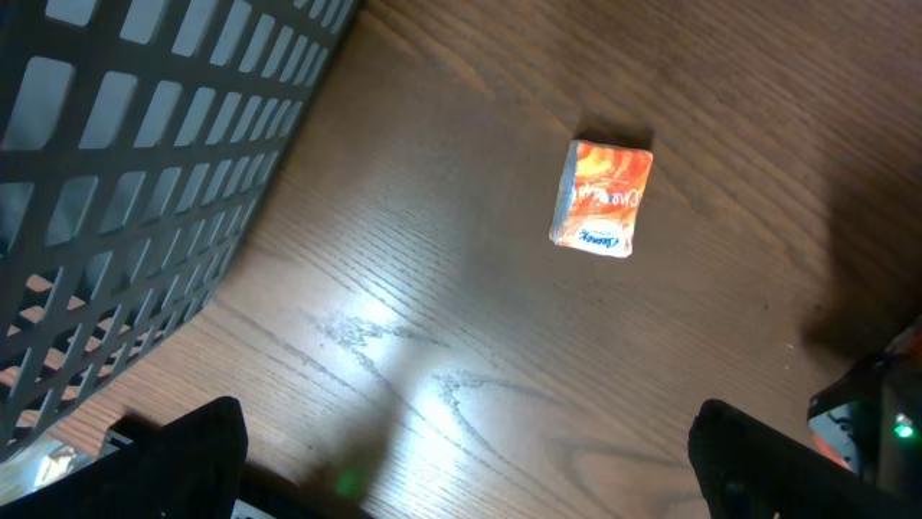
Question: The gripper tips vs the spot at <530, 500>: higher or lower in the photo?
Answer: higher

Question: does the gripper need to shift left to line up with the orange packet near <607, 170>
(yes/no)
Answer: no

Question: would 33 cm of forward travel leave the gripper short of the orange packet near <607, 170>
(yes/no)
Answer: no

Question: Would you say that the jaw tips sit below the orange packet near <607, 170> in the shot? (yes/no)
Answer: yes

